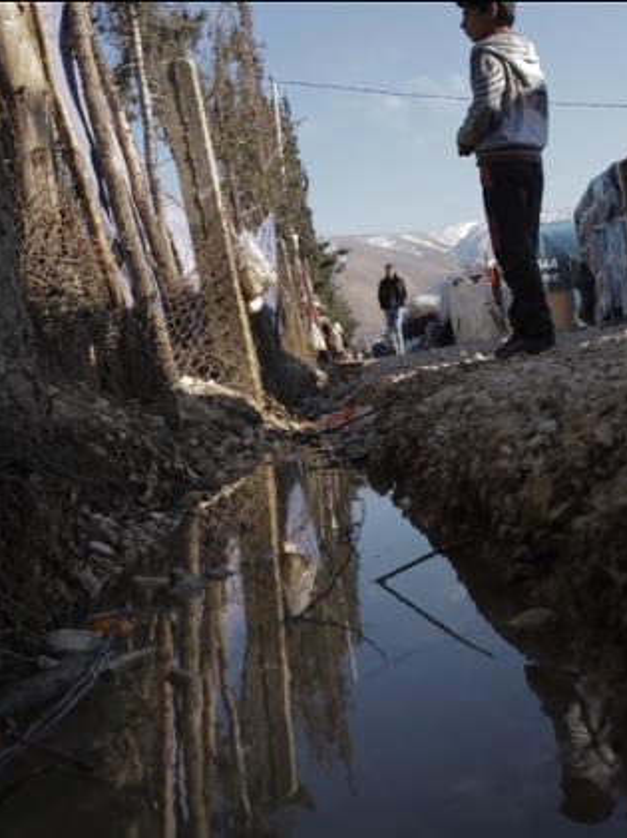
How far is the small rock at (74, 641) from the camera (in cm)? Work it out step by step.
Edge pixels: (46, 640), (102, 640)
Real span ≈ 11.7 cm
Apparent span = 102 − 46 = 56 px
Focal length ≈ 940 px
Distance = focal length × real span / apparent span = 940 × 11.7 / 56 = 196.4 cm
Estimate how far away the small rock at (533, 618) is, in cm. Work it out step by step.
Edge pixels: (508, 624), (554, 613)
Real span ≈ 9.1 cm
Apparent span = √((554 − 508)² + (624 − 613)²) = 47 px
Distance = focal length × real span / apparent span = 940 × 9.1 / 47 = 182.0 cm
